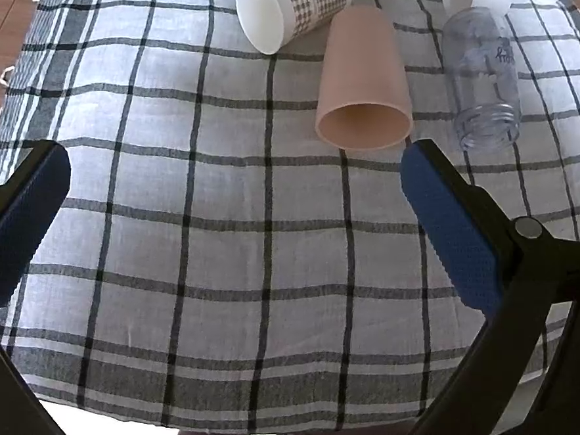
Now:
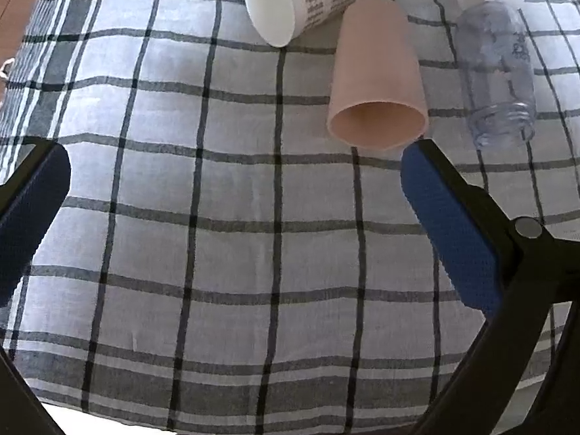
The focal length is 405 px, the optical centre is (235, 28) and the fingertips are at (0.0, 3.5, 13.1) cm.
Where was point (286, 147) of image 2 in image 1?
[276, 149]
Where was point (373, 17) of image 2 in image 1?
[360, 24]
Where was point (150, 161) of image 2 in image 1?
[145, 163]
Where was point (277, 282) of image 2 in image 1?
[268, 279]
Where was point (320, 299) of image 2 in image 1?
[311, 296]
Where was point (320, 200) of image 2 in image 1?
[310, 200]
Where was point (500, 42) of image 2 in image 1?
[485, 47]
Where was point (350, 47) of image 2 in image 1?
[337, 53]
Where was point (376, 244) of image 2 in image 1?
[365, 242]
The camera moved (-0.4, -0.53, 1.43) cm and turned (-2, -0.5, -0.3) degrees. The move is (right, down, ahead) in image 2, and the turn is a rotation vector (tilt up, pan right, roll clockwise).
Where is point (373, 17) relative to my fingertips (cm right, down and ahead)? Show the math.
Match in image 1: (360, 24)
Lens distortion: too large to triangulate
Depth ≈ 30.8 cm
Right of the camera ≈ 11.0 cm
Down from the camera ≈ -0.9 cm
From the fingertips = (right, down, depth) - fingertips = (11.0, -0.9, 30.8) - (0.0, 3.5, 13.1) = (11.0, -4.4, 17.7) cm
Between the fingers? no
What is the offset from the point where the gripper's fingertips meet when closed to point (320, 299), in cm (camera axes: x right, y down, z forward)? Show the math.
Match in image 1: (311, 296)
Lens distortion: too large to triangulate
Depth ≈ 22.4 cm
Right of the camera ≈ 5.8 cm
Down from the camera ≈ 18.3 cm
From the fingertips = (right, down, depth) - fingertips = (5.8, 18.3, 22.4) - (0.0, 3.5, 13.1) = (5.8, 14.8, 9.3) cm
Between the fingers? no
